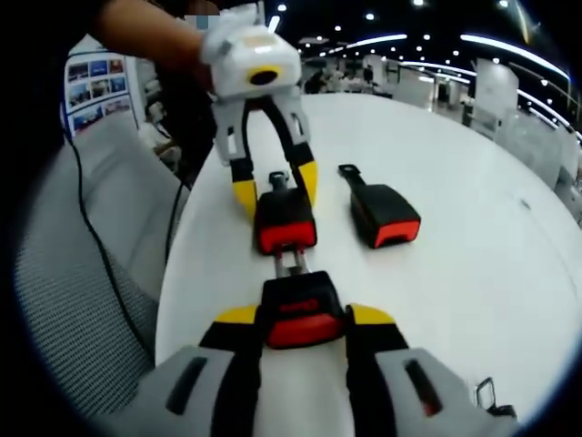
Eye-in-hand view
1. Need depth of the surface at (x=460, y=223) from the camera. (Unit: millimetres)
169 mm
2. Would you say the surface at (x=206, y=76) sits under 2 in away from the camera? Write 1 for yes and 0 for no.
0
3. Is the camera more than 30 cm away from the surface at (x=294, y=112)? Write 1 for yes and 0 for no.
0
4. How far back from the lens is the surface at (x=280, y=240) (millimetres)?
157 mm
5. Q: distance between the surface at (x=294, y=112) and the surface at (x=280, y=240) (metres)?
0.126 m
